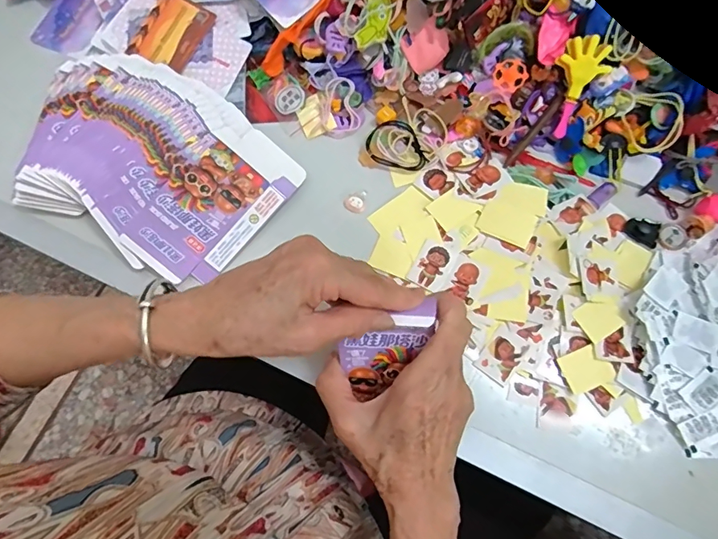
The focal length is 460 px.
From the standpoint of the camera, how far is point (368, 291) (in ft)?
0.879

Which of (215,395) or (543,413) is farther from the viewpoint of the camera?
(215,395)

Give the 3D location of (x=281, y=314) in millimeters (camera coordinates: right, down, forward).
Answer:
(-42, 24, 246)

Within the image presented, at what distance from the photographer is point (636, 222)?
0.397 m

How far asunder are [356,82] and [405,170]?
0.103 meters

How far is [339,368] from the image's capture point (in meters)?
0.319

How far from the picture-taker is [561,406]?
14.07 inches

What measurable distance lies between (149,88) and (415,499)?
1.318ft

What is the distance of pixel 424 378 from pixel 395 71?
11.46 inches

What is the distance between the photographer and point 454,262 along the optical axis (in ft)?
1.280

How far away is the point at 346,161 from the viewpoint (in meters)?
0.430

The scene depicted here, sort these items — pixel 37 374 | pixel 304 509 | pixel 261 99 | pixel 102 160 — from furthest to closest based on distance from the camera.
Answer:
pixel 261 99 > pixel 102 160 > pixel 304 509 > pixel 37 374

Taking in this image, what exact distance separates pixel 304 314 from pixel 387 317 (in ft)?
0.198

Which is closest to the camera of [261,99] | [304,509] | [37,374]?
[37,374]

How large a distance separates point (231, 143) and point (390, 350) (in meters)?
0.234

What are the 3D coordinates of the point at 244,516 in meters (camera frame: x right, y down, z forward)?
(-0.072, 0.154, 0.287)

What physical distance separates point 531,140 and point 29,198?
0.451 meters

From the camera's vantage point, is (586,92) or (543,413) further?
(586,92)

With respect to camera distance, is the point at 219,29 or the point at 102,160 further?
the point at 219,29

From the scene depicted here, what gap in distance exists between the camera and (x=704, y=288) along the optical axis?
1.204 feet

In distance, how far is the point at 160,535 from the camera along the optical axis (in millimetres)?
227

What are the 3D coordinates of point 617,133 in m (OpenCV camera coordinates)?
(0.230, -0.121, 0.408)

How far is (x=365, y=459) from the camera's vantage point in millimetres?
298
